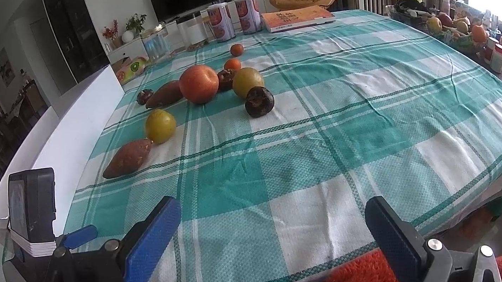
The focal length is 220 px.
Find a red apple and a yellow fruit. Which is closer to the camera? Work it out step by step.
Red apple: at (198, 80), depth ≈ 31.9 cm
Yellow fruit: at (161, 123), depth ≈ 28.0 cm
Depths: 28.0 < 31.9
Closer: yellow fruit
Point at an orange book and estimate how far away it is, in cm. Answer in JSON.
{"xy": [306, 16], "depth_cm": 58.2}
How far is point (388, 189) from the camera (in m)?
0.181
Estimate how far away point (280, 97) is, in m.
0.325
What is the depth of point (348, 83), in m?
0.320
